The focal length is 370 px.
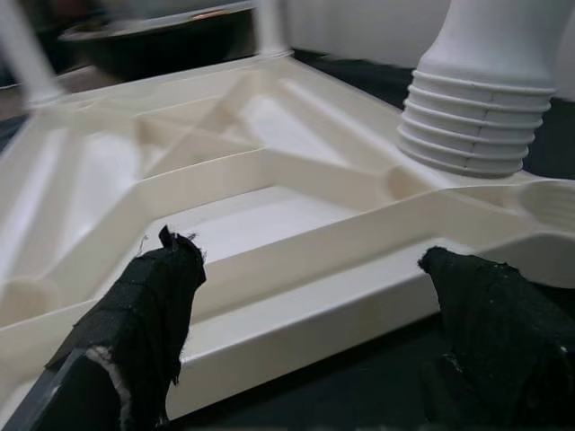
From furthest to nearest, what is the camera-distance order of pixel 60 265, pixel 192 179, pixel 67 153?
pixel 67 153 → pixel 192 179 → pixel 60 265

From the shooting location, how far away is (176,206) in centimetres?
25.1

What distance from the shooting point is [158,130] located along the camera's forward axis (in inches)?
13.75

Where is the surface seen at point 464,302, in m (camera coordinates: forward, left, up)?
(0.084, -0.040, -0.020)

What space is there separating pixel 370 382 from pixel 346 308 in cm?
3.2

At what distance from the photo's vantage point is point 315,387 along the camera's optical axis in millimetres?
144

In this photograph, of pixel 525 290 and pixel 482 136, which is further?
pixel 482 136

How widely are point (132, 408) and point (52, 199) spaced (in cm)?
24.7

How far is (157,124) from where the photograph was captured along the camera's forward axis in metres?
0.351

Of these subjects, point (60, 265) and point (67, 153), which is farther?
point (67, 153)

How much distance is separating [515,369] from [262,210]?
0.191m

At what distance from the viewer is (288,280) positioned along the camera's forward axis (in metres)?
0.162

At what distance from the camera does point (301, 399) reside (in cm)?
14.0

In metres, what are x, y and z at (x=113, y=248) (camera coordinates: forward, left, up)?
(0.207, 0.099, -0.019)

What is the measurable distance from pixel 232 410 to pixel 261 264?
57mm

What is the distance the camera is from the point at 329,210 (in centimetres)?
23.5

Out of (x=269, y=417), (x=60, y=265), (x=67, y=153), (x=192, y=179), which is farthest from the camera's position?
(x=67, y=153)

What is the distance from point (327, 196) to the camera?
242 mm

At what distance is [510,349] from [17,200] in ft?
1.055

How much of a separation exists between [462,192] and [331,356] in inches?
3.73

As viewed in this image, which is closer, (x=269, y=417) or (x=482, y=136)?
(x=269, y=417)

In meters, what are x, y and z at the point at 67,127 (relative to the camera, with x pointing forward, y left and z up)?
(0.413, 0.250, 0.099)

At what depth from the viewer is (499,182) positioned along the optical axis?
0.184m
